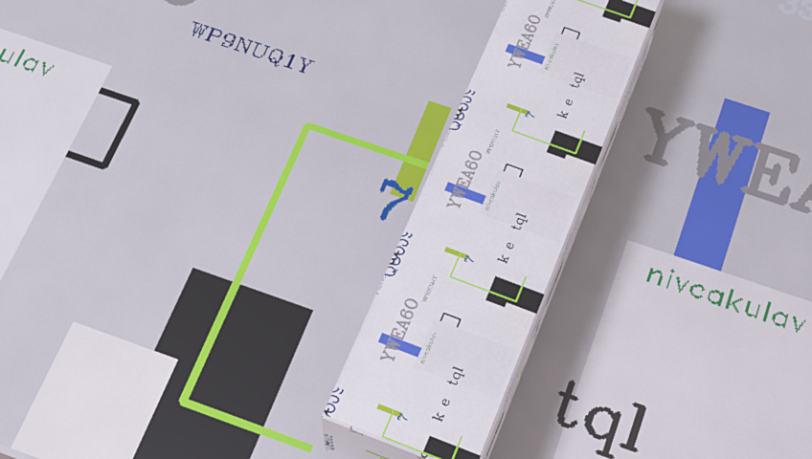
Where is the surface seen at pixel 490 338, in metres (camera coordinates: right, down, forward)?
(0.024, 0.031, 0.426)

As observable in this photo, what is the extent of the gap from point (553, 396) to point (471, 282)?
0.175 feet

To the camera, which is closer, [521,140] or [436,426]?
[436,426]

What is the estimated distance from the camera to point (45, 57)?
0.509m

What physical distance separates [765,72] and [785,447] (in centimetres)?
12.9

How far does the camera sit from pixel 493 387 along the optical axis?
421mm

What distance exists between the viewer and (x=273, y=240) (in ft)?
1.585

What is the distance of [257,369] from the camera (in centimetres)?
46.5

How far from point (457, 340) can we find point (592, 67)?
0.321ft

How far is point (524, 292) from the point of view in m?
0.432

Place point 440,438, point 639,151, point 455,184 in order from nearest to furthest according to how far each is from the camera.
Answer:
point 440,438, point 455,184, point 639,151

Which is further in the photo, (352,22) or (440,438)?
(352,22)

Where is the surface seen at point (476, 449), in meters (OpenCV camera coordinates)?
(0.019, 0.060, 0.413)

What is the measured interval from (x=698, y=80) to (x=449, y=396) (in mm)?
156

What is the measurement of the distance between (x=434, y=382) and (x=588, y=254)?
8.6 centimetres

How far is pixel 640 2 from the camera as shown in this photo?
1.550 ft

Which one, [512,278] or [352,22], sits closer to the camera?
[512,278]

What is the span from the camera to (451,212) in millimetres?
442

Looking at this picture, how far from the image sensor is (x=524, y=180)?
0.447 meters

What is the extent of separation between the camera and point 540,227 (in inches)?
17.35

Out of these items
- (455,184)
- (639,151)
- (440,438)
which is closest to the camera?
(440,438)

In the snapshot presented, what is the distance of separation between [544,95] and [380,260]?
0.074 meters

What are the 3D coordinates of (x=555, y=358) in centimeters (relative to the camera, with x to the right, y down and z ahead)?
(4.6, 3.9, 46.8)
